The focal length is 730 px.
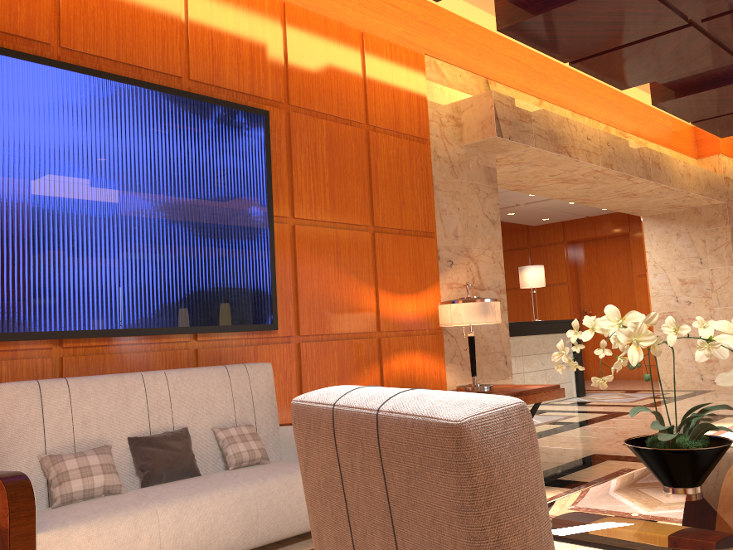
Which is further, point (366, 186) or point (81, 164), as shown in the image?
point (366, 186)

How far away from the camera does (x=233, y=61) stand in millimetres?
4765

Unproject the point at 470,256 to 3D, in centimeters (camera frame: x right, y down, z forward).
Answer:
(93, -16, 655)

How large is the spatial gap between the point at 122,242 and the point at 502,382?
388cm

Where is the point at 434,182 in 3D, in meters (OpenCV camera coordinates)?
(0.59, -0.79, 6.28)

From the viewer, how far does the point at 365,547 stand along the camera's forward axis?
43.7 inches

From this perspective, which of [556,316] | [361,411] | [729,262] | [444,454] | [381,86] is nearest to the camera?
[444,454]

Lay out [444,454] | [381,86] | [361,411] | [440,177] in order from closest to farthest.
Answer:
[444,454] < [361,411] < [381,86] < [440,177]

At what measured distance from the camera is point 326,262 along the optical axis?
519 cm

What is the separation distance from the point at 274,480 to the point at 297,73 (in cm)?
283

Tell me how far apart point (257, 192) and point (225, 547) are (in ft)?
7.17

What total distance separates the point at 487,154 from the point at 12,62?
435cm

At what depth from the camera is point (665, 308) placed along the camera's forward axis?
11.5 meters

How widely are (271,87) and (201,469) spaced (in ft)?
8.35

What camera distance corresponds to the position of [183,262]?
4.29 meters

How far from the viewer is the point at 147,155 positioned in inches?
165

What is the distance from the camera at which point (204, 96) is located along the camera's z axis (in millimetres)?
4501

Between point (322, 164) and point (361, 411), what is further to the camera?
point (322, 164)

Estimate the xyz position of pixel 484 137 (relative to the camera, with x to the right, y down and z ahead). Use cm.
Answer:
(105, -123, 649)

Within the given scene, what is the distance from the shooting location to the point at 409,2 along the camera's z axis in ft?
20.5

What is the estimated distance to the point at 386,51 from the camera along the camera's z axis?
5.91 m

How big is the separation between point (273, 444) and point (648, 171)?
642cm

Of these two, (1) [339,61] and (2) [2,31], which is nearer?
(2) [2,31]
